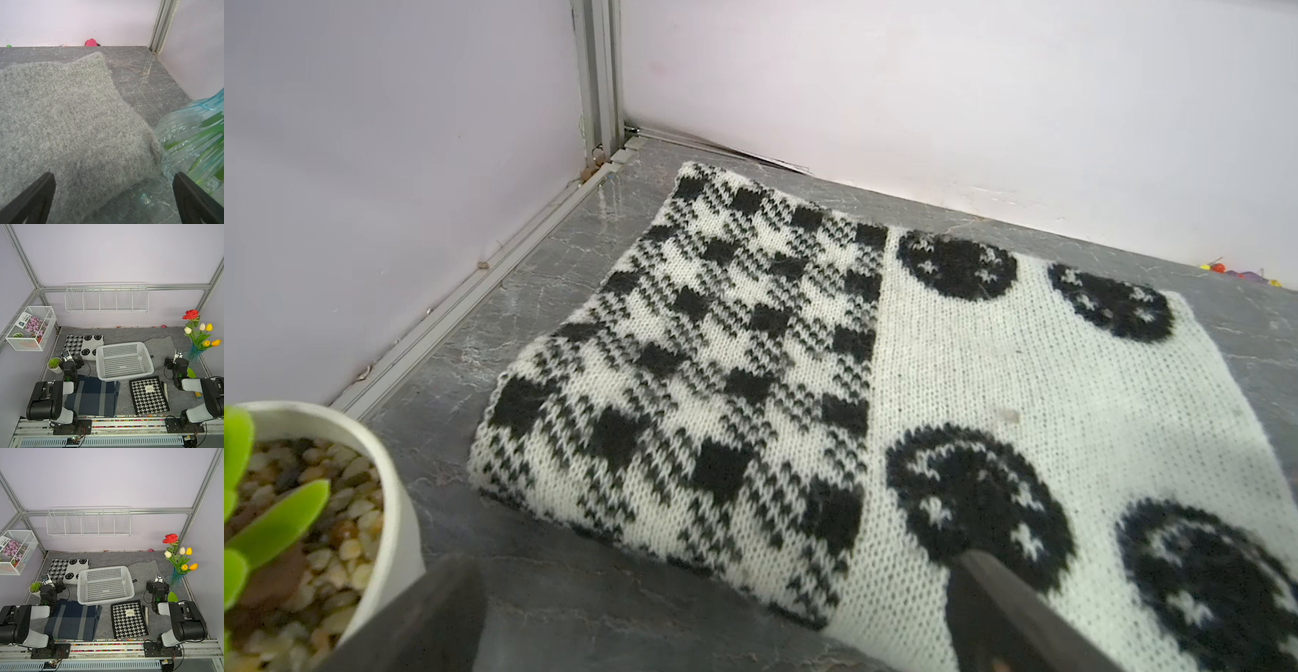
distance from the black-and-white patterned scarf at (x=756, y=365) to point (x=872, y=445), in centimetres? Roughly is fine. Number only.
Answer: 5
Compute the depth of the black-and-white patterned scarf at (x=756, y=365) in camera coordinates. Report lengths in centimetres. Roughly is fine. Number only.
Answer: 21
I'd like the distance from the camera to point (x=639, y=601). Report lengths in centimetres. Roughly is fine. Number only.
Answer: 19
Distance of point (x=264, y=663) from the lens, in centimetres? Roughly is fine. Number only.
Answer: 9
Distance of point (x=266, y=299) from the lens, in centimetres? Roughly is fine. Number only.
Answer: 20
